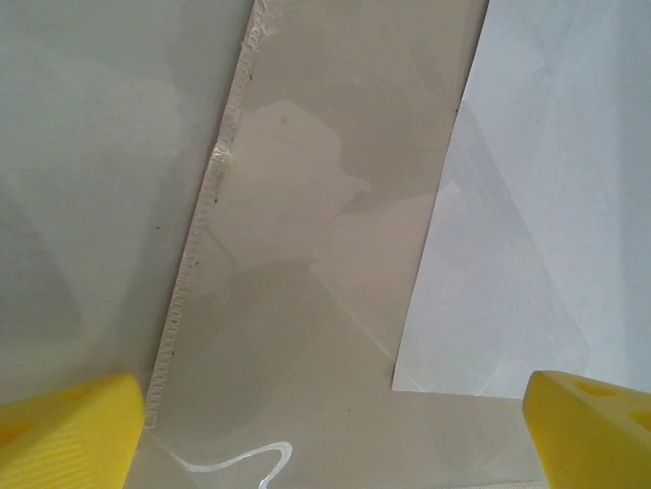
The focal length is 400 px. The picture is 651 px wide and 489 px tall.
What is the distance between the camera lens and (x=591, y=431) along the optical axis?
7.1 centimetres

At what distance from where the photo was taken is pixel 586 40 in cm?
16.1

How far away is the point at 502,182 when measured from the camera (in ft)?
0.487

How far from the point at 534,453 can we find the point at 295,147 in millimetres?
170

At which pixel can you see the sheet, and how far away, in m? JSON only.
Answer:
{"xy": [549, 205], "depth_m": 0.162}

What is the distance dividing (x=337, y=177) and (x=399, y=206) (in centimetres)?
2.4

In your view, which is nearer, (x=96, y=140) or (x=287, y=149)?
(x=96, y=140)

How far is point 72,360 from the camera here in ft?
0.297

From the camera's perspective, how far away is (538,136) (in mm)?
155

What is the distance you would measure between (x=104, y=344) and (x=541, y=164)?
16.1 cm

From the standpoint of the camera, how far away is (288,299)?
4.47 inches

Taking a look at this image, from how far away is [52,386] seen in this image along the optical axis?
89 mm

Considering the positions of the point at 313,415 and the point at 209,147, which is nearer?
the point at 209,147

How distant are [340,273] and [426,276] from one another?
0.034 metres

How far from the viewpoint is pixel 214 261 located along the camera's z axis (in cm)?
10.3

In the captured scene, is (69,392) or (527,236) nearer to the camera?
(69,392)

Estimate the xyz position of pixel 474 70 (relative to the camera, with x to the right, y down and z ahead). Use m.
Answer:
(0.051, -0.059, 0.136)

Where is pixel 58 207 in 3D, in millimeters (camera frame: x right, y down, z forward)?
(-58, -8, 87)
